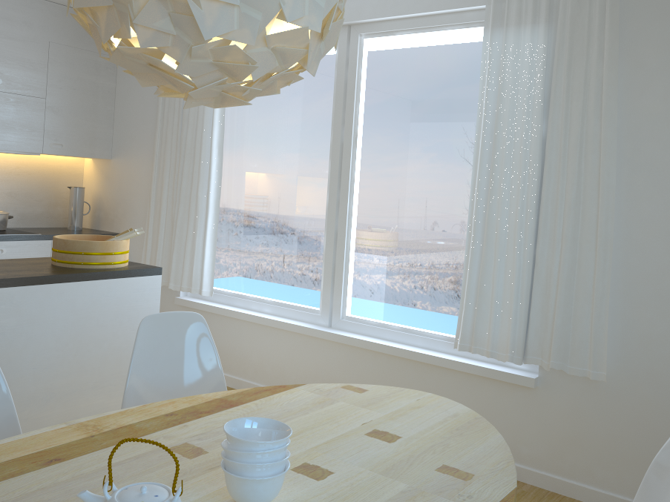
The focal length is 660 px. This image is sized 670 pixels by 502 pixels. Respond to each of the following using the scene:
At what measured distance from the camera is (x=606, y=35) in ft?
9.87

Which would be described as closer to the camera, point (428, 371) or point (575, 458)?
point (575, 458)

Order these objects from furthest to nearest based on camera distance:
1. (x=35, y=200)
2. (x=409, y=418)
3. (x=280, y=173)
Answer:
(x=35, y=200)
(x=280, y=173)
(x=409, y=418)

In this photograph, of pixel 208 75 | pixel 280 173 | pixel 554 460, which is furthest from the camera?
pixel 280 173

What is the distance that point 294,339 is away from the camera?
170 inches

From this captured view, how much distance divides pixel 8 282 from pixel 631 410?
9.35 ft

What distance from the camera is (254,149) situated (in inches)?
181

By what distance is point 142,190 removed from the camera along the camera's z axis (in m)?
5.20

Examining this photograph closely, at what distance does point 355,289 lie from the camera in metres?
4.13

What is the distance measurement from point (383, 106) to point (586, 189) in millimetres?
1368

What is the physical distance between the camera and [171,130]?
16.0 ft

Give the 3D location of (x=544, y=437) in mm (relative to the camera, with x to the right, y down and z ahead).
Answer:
(1046, 926, 3360)

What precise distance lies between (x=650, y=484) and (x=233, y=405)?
1206 mm

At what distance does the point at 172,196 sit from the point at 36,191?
1322 millimetres

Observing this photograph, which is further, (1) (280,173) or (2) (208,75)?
(1) (280,173)

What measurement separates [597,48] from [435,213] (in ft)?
4.05

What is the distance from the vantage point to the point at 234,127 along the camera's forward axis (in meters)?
4.71

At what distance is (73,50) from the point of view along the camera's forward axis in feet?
16.6

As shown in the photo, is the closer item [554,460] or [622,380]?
[622,380]

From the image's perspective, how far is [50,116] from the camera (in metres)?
4.97

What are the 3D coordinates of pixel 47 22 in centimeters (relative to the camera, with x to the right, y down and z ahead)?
(-217, -172, 485)

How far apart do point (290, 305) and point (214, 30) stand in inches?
131

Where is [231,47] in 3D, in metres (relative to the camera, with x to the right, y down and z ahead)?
(-0.20, -0.39, 1.22)
